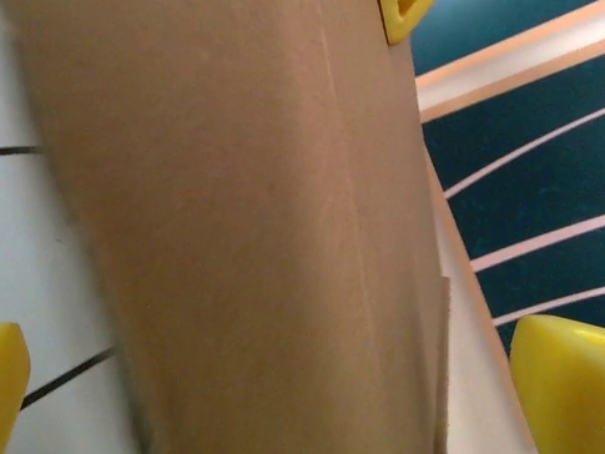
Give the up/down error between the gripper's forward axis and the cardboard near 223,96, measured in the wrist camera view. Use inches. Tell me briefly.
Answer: The cardboard near 223,96 is 2.1 in up.
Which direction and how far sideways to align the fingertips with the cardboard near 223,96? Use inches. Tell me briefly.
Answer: It comes to 0.2 in to the left.
